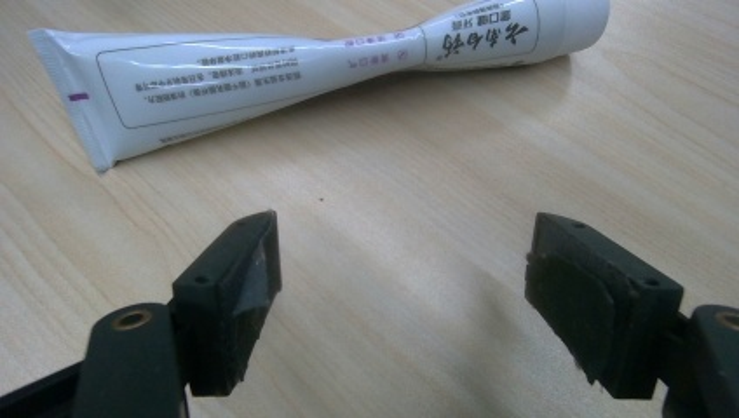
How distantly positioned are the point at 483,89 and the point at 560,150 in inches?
1.57

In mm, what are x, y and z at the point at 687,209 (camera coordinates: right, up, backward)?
(115, 0, -136)

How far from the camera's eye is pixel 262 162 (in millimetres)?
144

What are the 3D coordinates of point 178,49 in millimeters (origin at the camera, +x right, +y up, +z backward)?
(-62, 52, -123)

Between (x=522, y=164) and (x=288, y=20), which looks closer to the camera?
(x=522, y=164)

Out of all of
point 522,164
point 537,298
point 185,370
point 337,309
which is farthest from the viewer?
point 522,164

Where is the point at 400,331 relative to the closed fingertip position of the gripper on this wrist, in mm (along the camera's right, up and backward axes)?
(1, -32, -6)

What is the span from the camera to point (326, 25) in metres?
0.174

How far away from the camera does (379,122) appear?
5.96 inches

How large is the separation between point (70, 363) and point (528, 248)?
0.493 ft

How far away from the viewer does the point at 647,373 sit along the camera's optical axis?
64mm

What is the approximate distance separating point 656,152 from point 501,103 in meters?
0.062

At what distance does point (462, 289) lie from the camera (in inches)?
4.89

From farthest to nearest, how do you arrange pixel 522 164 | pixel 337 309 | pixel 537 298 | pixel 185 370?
pixel 522 164 > pixel 337 309 > pixel 537 298 > pixel 185 370

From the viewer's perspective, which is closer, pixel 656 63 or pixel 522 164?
pixel 522 164

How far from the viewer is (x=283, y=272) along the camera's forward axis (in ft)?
0.415

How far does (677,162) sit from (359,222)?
124mm

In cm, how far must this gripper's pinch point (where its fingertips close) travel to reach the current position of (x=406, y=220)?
2.3

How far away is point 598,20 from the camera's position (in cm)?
14.4

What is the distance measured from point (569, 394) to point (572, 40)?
0.418 feet

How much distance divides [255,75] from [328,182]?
44 mm

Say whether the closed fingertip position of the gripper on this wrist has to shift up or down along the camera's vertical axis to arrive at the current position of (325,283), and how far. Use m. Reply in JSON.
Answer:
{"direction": "down", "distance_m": 0.018}

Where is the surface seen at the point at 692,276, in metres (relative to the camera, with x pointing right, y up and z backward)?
(0.109, -0.023, -0.126)

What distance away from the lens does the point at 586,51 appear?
0.167m

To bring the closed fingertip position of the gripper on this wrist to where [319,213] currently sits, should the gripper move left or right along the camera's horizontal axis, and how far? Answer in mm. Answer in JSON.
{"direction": "left", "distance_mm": 26}

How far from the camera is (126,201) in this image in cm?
13.7

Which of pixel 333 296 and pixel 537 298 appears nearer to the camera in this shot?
pixel 537 298
